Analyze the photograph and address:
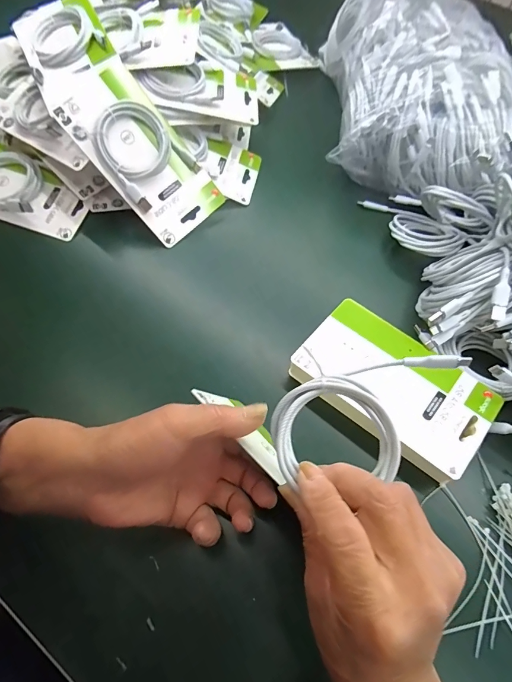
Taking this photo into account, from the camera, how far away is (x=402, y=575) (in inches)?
6.41

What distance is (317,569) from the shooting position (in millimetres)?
193

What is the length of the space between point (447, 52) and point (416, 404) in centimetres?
40.7

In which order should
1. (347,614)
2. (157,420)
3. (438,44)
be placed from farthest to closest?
(438,44) → (157,420) → (347,614)

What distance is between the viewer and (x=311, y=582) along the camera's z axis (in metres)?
0.195

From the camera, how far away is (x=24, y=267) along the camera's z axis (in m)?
0.488

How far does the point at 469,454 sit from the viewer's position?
0.308m

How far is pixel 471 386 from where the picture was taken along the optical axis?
1.119ft

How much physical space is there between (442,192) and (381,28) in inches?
8.98

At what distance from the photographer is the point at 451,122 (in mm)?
427

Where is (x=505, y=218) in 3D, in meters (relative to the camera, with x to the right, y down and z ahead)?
(0.240, -0.113, 0.369)

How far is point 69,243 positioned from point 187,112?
21.8 cm

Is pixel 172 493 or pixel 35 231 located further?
pixel 35 231

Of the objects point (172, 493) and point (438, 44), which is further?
point (438, 44)

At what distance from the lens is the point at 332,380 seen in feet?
0.763

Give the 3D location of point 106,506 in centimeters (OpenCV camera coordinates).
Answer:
(-9.7, 10.9, 22.9)

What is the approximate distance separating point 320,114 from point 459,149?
0.941ft

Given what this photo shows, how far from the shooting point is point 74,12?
48.9cm

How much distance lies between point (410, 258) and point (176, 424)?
0.353 m

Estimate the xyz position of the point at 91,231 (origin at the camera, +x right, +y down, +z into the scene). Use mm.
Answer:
(-207, -131, 490)

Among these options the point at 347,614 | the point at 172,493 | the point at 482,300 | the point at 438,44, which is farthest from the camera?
the point at 438,44

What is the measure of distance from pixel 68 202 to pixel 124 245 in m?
0.080

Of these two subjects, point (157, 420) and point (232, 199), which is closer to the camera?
point (157, 420)
